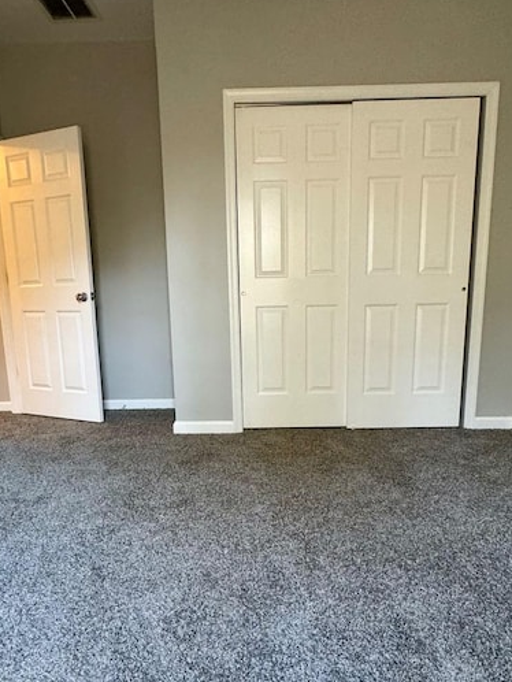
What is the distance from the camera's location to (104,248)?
3659 mm

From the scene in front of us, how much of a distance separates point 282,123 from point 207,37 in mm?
633

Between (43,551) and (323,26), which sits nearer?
(43,551)

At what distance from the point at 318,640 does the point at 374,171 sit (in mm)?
2596

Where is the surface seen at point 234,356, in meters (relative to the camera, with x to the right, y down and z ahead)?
(-0.14, 0.13, 2.93)

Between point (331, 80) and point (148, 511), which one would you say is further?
point (331, 80)

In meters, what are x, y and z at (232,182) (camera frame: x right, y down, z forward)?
(-0.15, -0.94, 2.87)

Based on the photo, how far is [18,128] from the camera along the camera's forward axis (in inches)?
143

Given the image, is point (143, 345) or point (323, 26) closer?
point (323, 26)

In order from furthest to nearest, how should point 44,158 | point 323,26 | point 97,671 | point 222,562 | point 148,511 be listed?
point 44,158 → point 323,26 → point 148,511 → point 222,562 → point 97,671

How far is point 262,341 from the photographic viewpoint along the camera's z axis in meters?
2.98

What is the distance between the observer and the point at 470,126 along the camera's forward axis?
284 centimetres

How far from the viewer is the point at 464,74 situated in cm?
281

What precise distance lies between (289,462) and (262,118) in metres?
2.07

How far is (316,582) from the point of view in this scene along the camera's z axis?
1341 millimetres

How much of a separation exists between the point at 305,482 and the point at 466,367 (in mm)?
1515

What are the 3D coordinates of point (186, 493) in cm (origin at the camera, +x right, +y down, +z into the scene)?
(-33, 73, 202)

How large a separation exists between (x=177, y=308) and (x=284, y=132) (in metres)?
1.26

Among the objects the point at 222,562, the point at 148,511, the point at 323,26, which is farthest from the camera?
the point at 323,26

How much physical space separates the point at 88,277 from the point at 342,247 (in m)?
1.80

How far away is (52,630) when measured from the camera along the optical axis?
114 cm

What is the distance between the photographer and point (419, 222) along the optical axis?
9.47ft

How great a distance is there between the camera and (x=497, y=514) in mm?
1760
